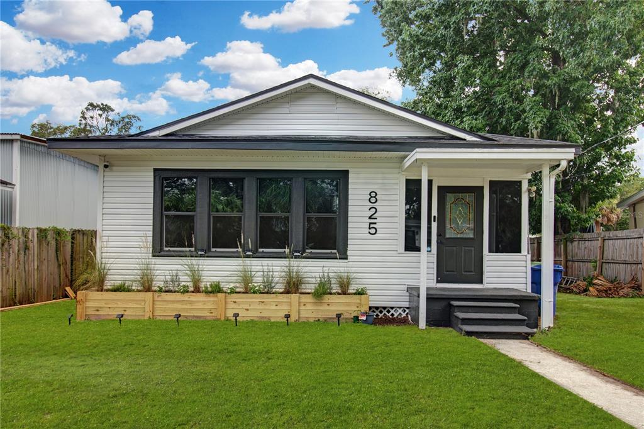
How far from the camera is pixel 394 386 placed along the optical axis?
13.5ft

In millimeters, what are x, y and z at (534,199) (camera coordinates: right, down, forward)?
(7415, -538, 15172)

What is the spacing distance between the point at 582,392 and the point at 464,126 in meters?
12.6

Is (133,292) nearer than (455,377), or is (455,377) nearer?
(455,377)

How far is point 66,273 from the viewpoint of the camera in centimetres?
1013

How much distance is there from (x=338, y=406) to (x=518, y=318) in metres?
4.17

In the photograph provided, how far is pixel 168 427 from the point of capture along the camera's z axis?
3.23 metres

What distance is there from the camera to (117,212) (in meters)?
8.02

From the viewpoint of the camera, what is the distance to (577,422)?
3445 mm

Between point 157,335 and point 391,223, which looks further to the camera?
point 391,223

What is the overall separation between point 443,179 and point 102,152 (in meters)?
6.16

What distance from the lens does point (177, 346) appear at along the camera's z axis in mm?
5512

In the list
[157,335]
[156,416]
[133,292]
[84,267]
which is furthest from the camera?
[84,267]

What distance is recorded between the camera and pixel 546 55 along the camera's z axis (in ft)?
52.8

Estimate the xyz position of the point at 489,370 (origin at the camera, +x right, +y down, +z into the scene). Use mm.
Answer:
(1800, 1678, 4664)

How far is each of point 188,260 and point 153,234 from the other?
2.80ft

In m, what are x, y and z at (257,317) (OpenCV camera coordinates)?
(-1.07, 1.71, 7.19)

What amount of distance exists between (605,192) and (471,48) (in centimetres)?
740

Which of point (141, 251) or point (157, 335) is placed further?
point (141, 251)

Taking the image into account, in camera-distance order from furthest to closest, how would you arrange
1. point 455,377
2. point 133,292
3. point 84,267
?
1. point 84,267
2. point 133,292
3. point 455,377

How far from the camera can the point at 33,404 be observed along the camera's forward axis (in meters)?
3.62

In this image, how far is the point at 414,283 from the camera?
783 cm

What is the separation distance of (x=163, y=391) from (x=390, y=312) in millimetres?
4771
